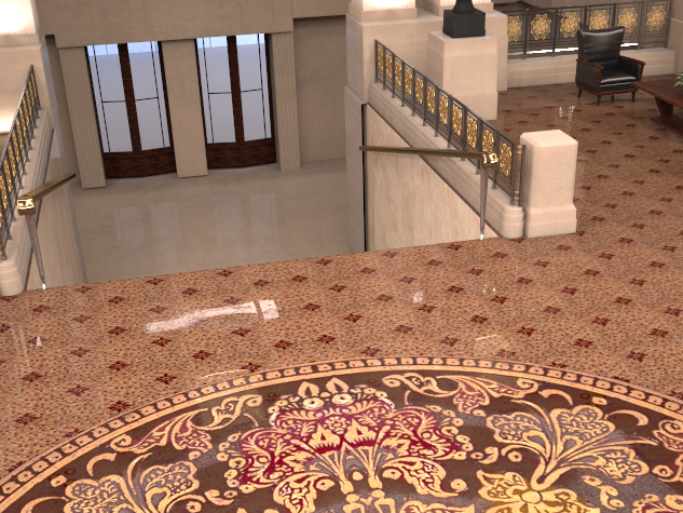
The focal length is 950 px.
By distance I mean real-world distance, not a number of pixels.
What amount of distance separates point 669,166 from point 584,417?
16.7ft

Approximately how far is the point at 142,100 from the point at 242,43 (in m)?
2.26

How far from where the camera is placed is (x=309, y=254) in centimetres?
1590

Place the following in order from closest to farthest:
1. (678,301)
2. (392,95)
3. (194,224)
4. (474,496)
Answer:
(474,496) → (678,301) → (392,95) → (194,224)

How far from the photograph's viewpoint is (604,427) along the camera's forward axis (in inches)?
219

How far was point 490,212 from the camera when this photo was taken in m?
8.61

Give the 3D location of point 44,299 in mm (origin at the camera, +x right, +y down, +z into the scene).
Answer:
(-2318, 341, 7453)

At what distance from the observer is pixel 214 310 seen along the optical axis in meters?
7.18

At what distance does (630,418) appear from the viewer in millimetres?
5638

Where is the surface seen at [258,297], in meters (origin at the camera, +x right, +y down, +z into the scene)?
(-0.64, 0.32, 7.36)

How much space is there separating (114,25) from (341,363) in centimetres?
1349

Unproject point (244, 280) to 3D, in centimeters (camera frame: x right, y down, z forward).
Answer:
(-78, 19, 767)

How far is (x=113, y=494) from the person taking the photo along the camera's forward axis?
16.8ft

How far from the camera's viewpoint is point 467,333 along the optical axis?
671 centimetres

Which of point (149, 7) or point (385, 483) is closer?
point (385, 483)

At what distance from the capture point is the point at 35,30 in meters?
11.9

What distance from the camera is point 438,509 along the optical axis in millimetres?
4891

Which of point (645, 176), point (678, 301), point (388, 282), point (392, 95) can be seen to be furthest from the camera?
point (392, 95)

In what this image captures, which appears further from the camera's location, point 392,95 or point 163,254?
point 163,254

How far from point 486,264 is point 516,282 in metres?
0.42

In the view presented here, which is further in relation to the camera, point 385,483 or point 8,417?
point 8,417

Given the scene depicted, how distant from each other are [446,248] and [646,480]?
3.42 meters

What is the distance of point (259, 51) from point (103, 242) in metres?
5.36
